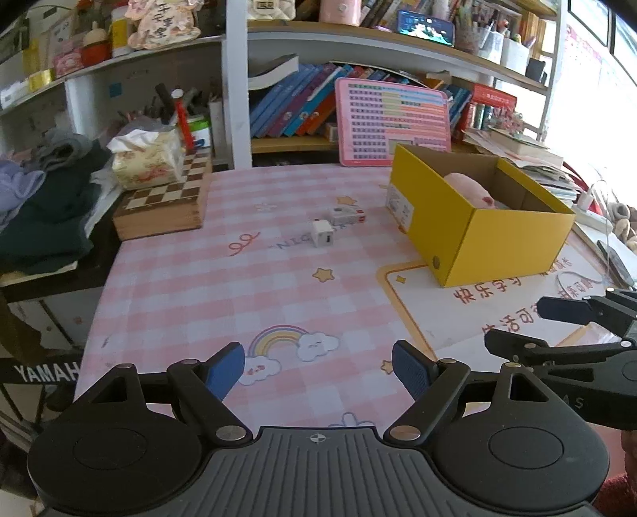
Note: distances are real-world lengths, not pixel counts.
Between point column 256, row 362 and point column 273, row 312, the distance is 6.6 centimetres.
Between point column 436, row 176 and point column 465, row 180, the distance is 12.0 centimetres.
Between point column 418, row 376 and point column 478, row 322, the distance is 25.8 centimetres.
